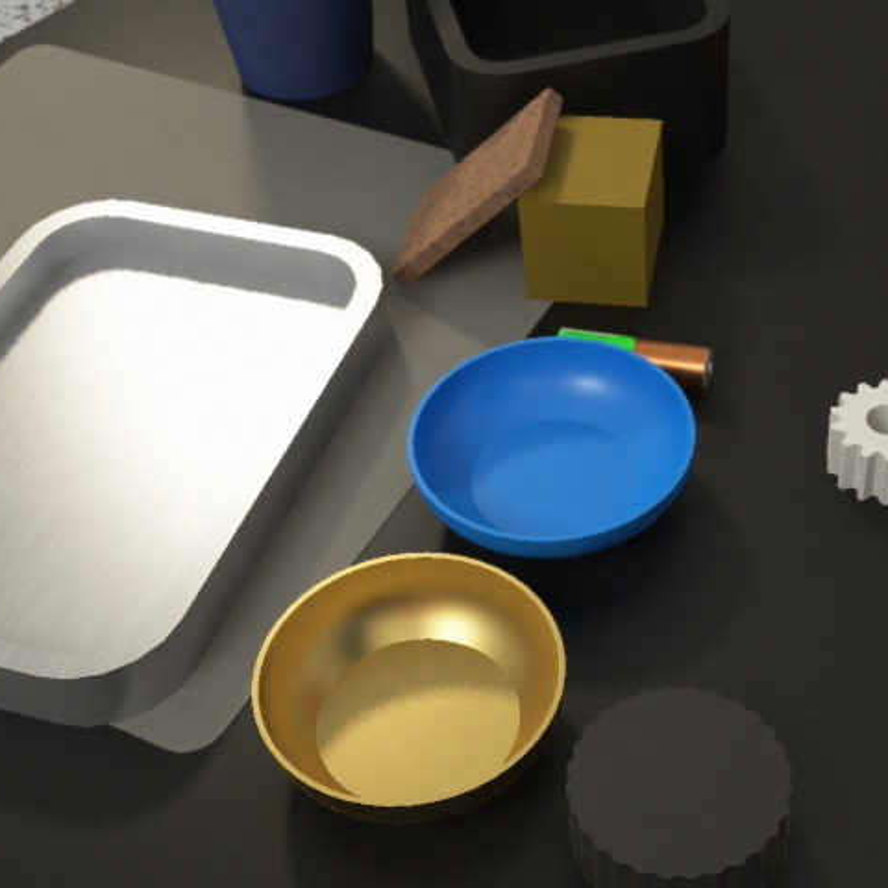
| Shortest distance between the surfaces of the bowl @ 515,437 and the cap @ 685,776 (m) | 0.055 |
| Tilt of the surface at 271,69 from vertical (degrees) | 7 |
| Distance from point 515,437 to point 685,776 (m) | 0.149 |
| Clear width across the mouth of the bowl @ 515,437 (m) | 0.083 |
